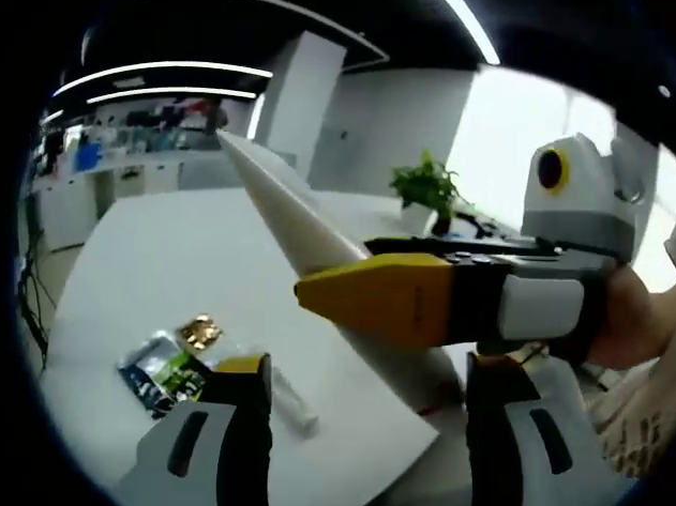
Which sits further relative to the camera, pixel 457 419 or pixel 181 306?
pixel 181 306

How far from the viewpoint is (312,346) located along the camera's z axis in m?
0.32

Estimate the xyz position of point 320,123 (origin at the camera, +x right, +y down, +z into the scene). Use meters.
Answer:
(-0.258, -1.676, 2.605)

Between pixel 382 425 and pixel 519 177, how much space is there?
230.2 centimetres

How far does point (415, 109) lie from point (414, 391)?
2916mm

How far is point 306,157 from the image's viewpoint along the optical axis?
2808 mm

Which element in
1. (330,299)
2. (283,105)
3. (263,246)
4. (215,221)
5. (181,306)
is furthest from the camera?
(283,105)

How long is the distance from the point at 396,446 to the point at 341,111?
3.71m

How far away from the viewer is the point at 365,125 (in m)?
2.75

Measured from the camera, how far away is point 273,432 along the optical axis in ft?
0.61

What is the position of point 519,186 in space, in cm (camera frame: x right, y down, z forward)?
(167.4, -64.6, 156.3)

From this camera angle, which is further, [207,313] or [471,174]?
[471,174]

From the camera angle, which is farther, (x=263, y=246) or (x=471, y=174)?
(x=471, y=174)

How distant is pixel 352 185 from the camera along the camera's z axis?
3.07 metres

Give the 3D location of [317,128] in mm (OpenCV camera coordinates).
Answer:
(-296, -1607, 2632)

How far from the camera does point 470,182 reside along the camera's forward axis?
1940 millimetres

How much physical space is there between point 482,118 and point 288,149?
2.27m

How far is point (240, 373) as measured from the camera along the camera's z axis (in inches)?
3.30

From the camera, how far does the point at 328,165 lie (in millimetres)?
3341

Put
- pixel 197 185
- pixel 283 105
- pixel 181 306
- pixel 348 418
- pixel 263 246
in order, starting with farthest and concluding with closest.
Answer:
pixel 283 105 → pixel 197 185 → pixel 263 246 → pixel 181 306 → pixel 348 418

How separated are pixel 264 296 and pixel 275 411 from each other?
22.0 centimetres

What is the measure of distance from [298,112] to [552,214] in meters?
2.89

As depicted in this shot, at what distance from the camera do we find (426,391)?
0.07 m
